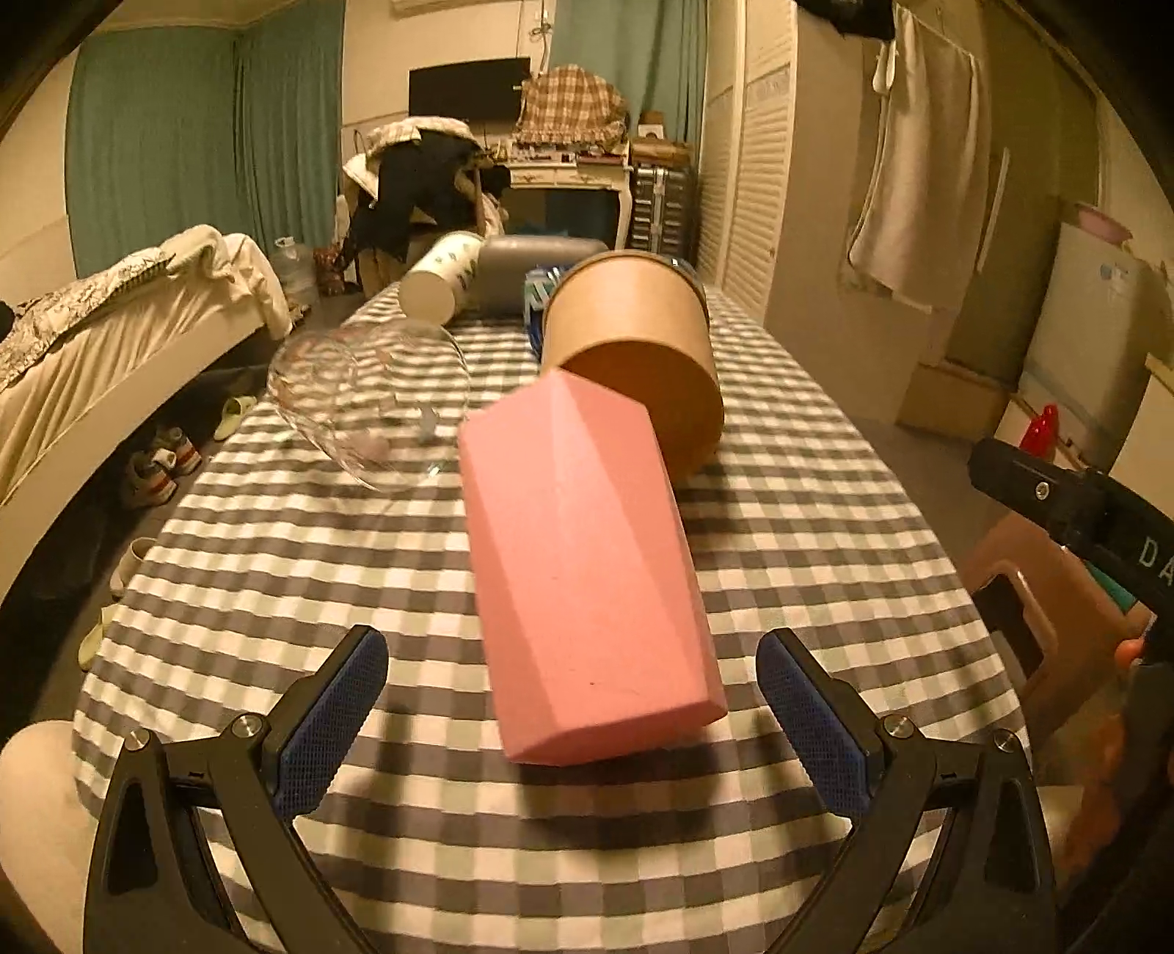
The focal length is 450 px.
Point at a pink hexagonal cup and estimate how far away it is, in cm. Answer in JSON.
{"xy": [596, 637], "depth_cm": 8.5}
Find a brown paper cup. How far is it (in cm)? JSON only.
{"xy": [625, 319], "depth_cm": 15.5}
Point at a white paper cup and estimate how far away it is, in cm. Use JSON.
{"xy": [434, 289], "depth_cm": 31.3}
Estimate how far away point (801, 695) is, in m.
0.083
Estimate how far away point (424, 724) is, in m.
0.113
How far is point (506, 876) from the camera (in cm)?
8.1
